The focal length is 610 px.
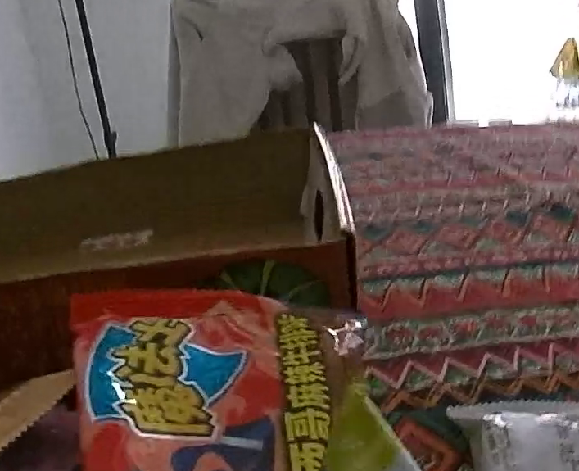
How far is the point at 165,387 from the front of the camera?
11.8 cm

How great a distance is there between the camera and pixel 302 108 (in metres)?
1.25

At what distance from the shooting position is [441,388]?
9.81 inches

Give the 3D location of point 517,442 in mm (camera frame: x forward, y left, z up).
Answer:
(188, -79, -66)

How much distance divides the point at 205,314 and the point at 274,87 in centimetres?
114.7

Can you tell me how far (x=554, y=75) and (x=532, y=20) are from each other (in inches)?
15.05

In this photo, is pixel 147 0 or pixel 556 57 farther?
pixel 556 57

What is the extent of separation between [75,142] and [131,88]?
0.27m

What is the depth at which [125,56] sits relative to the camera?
6.231ft

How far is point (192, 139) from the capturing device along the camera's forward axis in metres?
1.26

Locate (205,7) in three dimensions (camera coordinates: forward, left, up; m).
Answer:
(1.202, 0.160, 0.478)

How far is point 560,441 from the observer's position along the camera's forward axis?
0.607ft

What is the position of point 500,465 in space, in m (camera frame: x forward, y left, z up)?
(0.181, -0.071, -0.072)

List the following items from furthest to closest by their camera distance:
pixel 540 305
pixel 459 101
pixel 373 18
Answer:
1. pixel 459 101
2. pixel 373 18
3. pixel 540 305

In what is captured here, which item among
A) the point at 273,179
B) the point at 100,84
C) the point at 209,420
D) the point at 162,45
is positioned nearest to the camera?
the point at 209,420

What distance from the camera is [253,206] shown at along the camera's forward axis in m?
0.45

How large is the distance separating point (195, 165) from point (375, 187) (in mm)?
161

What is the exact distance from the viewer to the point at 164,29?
1.91m

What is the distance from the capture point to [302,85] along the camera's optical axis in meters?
1.24

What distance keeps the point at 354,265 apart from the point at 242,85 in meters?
1.05

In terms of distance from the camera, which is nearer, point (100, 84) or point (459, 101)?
point (100, 84)

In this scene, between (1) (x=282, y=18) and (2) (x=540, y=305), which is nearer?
(2) (x=540, y=305)

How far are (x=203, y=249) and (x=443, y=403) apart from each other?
234 millimetres
